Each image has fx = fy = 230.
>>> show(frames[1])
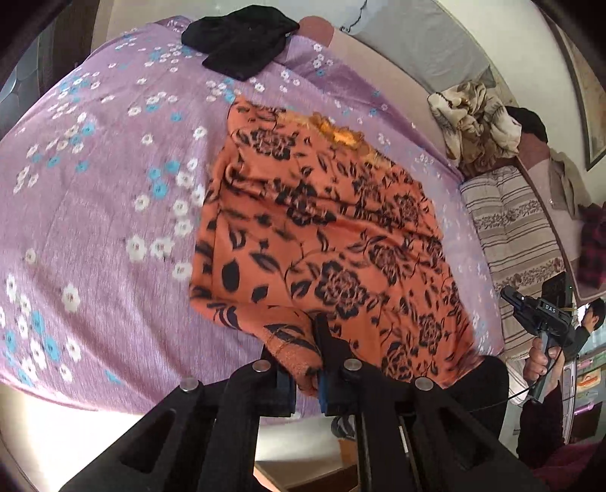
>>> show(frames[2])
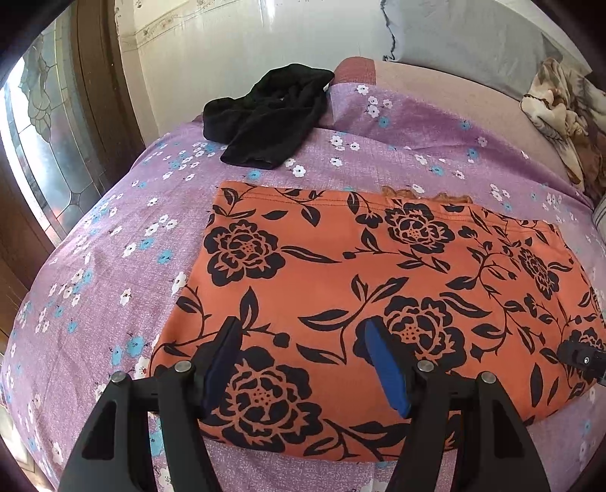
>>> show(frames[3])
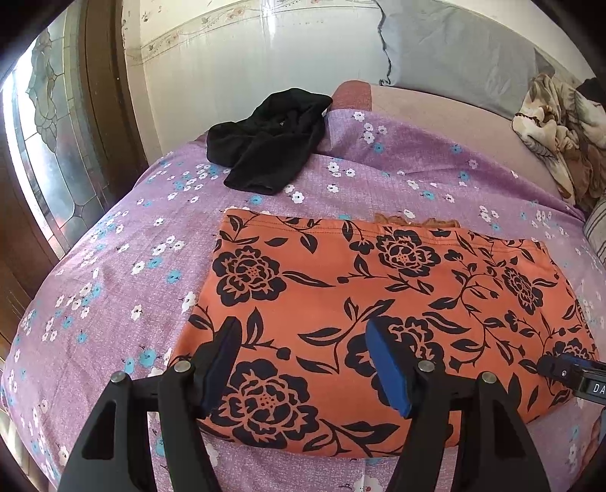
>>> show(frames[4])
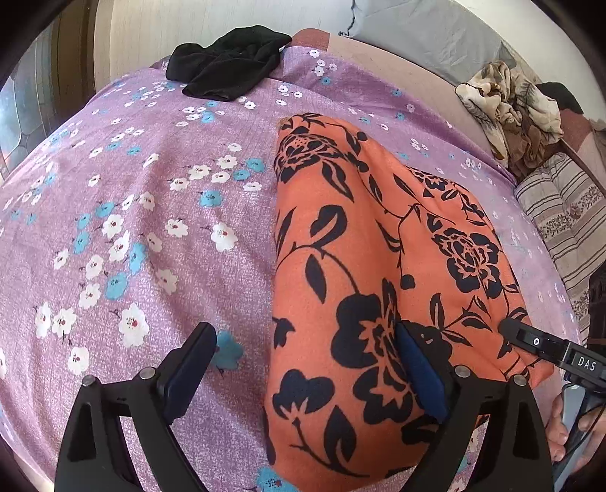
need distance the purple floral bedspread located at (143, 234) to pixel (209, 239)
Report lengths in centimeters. 5.1
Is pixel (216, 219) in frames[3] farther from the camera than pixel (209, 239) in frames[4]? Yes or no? Yes
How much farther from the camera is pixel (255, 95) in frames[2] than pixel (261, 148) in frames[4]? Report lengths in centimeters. 21.0
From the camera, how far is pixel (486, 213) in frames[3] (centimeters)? 32.5
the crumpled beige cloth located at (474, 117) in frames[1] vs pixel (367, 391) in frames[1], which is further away crumpled beige cloth located at (474, 117) in frames[1]
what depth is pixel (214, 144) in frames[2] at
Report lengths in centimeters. 43.5
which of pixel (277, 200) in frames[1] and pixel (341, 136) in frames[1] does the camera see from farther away pixel (341, 136) in frames[1]
